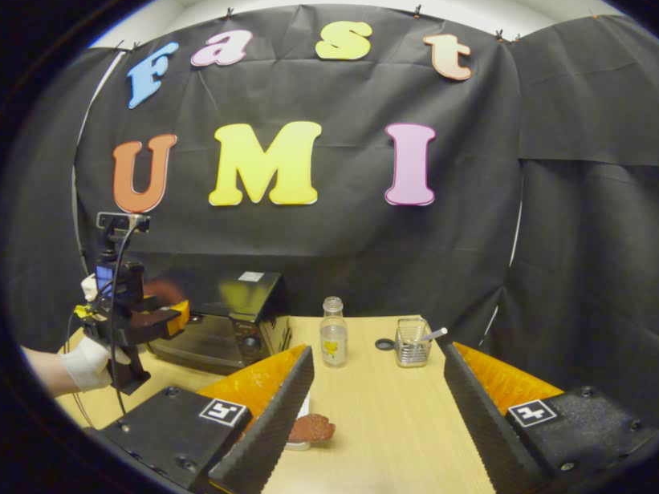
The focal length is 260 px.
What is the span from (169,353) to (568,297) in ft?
3.513

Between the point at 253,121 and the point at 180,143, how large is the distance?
274mm

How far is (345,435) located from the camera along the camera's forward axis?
33.0 centimetres

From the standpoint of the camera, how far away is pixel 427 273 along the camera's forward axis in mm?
819

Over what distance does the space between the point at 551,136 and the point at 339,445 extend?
3.414ft

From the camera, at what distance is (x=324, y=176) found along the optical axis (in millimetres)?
766

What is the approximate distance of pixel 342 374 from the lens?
1.615 feet

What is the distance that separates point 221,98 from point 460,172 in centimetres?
87.8

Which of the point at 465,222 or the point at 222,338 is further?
the point at 465,222

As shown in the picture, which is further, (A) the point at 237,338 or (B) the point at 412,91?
(B) the point at 412,91

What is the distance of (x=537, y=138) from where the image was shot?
55.9 centimetres

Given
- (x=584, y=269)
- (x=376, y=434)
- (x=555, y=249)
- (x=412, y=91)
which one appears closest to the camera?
(x=376, y=434)

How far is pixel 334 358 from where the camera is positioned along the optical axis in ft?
1.649

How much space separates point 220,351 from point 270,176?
1.903 ft

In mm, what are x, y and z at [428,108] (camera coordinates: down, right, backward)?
(-521, 299, -682)

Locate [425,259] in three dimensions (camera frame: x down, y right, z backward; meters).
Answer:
(0.047, 0.318, -0.809)

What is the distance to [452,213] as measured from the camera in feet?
2.517

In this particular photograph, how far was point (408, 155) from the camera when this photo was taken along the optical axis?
72.3 centimetres

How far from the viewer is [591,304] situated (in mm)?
382

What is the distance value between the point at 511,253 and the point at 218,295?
0.923 meters

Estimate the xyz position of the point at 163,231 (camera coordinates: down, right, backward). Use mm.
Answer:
(-62, -574, -741)

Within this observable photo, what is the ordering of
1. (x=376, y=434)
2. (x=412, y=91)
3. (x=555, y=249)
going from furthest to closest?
(x=412, y=91), (x=555, y=249), (x=376, y=434)

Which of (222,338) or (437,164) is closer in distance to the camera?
(222,338)
